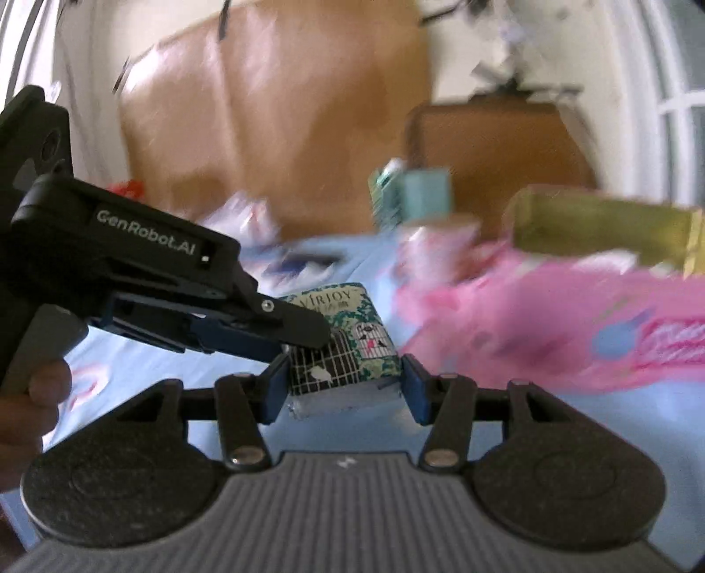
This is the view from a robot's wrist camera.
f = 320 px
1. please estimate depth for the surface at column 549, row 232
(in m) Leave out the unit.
0.378
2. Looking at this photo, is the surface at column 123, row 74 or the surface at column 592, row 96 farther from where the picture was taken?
surface at column 123, row 74
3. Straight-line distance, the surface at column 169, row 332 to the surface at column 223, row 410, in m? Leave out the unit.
0.105
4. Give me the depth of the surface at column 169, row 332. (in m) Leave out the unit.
0.155
